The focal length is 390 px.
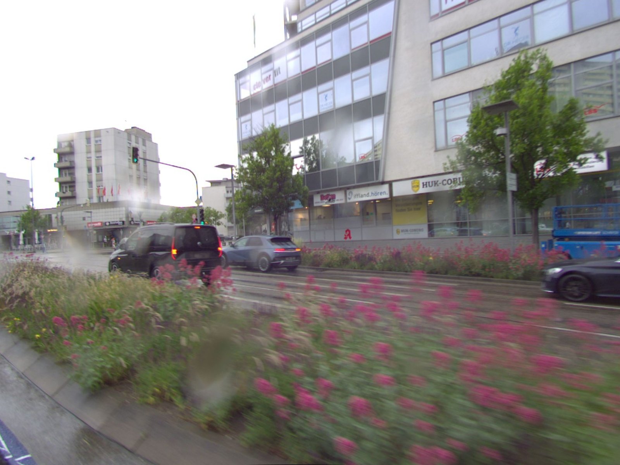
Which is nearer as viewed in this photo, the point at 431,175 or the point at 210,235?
the point at 210,235

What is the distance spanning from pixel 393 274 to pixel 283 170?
14001 mm

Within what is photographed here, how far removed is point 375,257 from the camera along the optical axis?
665 inches

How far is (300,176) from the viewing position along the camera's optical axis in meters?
28.9

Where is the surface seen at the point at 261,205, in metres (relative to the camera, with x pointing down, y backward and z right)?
(-1.95, -29.01, -3.64)

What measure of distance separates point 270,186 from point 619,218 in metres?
20.2

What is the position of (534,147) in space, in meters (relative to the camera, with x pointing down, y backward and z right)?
(-3.50, -16.75, 9.56)

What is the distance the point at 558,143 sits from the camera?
15342 mm

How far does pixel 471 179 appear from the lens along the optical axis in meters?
18.5

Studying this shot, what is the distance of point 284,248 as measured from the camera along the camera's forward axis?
52.6 ft

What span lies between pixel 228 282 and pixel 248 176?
61.1ft

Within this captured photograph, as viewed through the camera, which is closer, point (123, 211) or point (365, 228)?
point (365, 228)

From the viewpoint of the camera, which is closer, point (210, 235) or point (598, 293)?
point (598, 293)

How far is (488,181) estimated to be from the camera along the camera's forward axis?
1874 centimetres

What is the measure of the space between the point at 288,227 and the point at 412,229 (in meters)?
12.1

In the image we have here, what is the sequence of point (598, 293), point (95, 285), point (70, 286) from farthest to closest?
point (598, 293) > point (95, 285) > point (70, 286)

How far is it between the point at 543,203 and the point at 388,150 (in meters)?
10.9

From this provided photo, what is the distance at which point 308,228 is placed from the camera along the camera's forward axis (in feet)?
109

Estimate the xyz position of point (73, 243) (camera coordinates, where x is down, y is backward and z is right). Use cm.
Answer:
(193, -7101, -4430)

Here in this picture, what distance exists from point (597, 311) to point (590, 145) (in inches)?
423

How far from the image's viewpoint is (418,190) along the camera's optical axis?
24751 millimetres

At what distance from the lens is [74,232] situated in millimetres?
70831

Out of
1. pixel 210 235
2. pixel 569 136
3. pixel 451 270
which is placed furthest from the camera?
pixel 569 136
